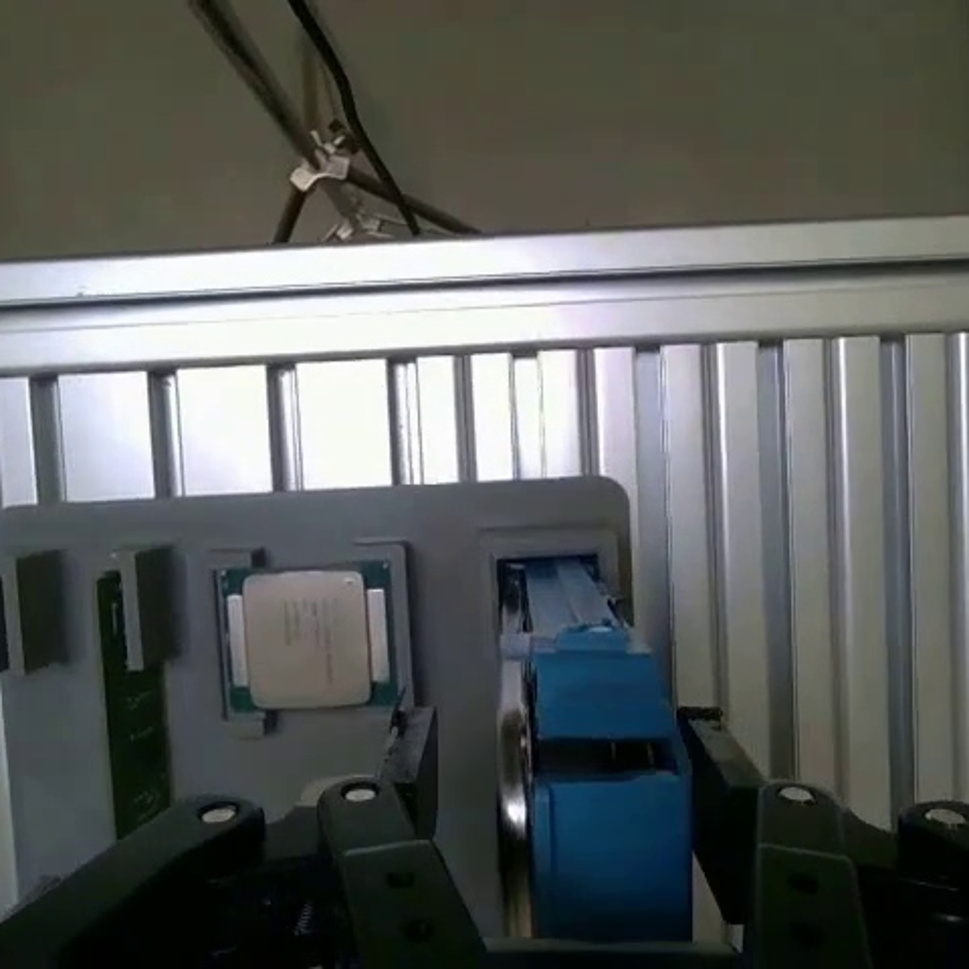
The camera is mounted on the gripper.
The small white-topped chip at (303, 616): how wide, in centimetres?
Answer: 3.7 cm
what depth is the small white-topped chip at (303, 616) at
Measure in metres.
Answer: 0.240 m
